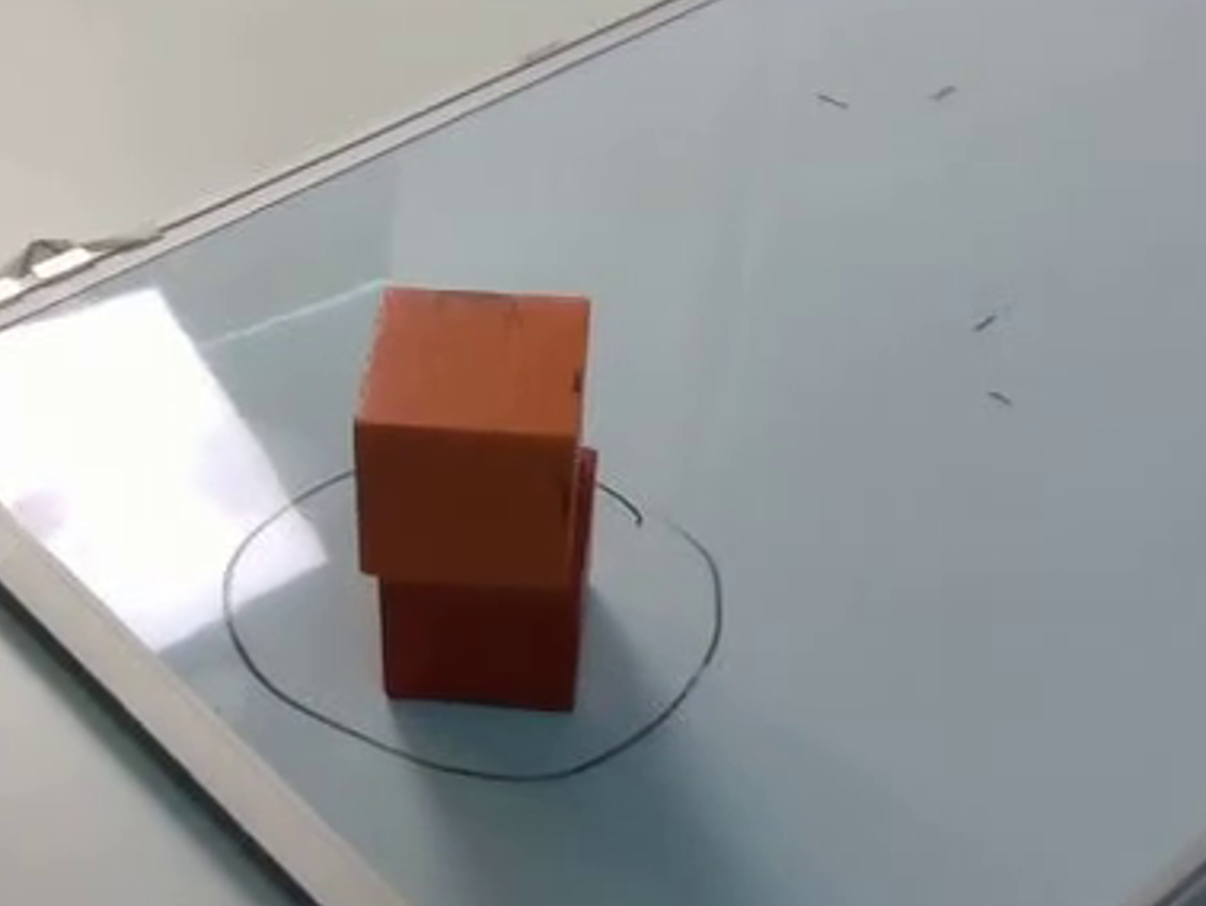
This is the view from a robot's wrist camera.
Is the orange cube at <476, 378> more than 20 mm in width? yes
